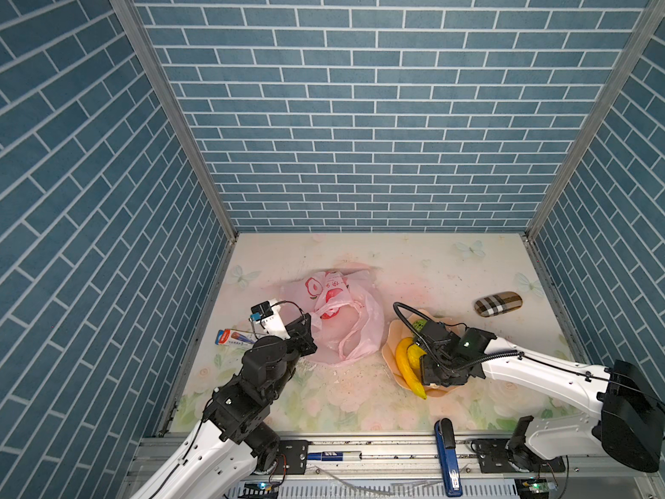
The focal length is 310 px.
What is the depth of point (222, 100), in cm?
88.0
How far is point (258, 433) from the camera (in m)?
0.663
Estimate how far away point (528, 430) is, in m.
0.654
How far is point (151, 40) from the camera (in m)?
0.770
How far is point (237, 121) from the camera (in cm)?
93.1
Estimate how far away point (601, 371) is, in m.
0.462
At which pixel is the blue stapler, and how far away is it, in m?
(444, 427), 0.764 m
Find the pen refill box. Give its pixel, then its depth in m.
(222, 336), 0.941 m
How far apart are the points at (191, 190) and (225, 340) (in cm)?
48.8
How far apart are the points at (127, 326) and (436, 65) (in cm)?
98.5
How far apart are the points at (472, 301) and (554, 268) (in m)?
0.359
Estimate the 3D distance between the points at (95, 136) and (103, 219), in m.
0.170
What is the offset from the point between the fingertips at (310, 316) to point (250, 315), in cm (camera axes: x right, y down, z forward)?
-9.2, -2.4, -12.7
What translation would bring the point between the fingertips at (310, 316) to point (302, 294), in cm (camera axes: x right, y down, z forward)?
-5.5, -3.4, 17.6
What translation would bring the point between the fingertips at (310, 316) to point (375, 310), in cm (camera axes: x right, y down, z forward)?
15.6, 0.6, 13.0
